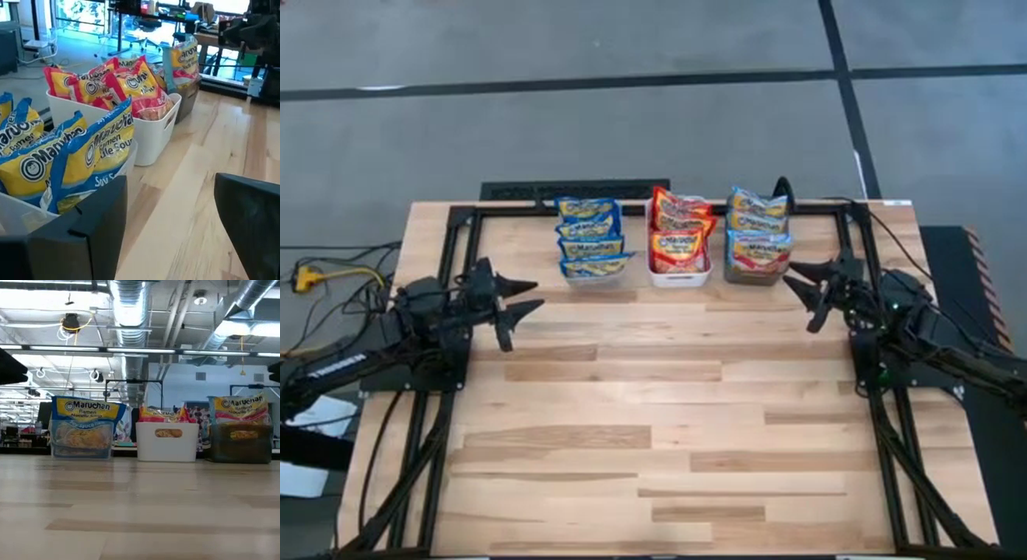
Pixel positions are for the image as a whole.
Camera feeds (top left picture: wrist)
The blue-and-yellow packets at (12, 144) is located 203 mm from the end effector's fingertips.
